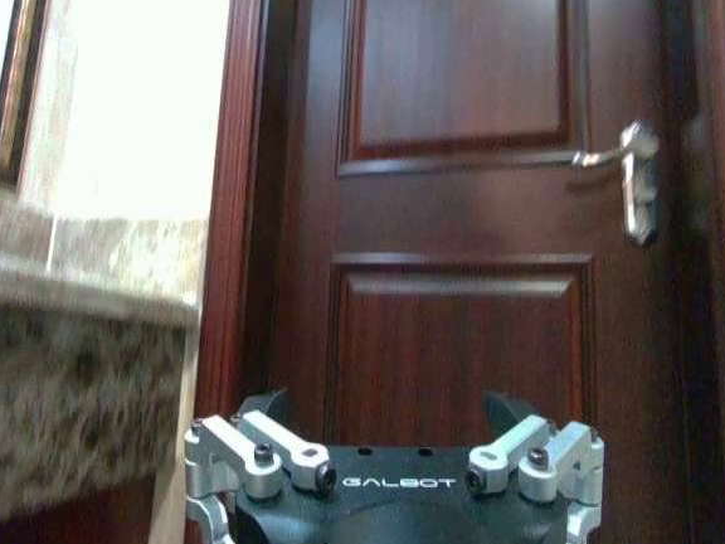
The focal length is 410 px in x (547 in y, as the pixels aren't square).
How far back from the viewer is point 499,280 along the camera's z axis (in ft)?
2.273

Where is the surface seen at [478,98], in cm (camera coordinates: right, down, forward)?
(21.5, -23.9, 74.4)

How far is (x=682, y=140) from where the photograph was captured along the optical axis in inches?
23.81

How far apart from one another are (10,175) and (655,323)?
112.4 centimetres

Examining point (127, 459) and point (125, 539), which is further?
point (125, 539)

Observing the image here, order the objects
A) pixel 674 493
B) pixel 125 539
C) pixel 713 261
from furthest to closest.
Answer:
pixel 125 539
pixel 674 493
pixel 713 261

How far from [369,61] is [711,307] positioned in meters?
0.637

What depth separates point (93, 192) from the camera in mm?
832

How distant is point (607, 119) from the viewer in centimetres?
67.6

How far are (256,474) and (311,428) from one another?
0.645 m

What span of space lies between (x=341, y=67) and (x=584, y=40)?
1.476 feet

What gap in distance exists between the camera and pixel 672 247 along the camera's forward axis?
61.8cm

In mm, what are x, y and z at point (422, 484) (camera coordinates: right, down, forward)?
(18, 48, 124)

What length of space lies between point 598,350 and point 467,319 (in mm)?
203

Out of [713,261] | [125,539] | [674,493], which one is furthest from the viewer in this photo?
[125,539]

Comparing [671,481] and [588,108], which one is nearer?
[671,481]

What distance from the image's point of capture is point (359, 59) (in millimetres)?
824

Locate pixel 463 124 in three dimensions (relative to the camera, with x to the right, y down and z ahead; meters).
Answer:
(0.187, -0.204, 0.746)

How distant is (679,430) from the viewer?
589 millimetres

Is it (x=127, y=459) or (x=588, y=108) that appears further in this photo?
(x=588, y=108)

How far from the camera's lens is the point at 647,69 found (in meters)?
0.668

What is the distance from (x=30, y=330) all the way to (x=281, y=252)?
1.359 feet

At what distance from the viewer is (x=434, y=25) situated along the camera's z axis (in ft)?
2.588
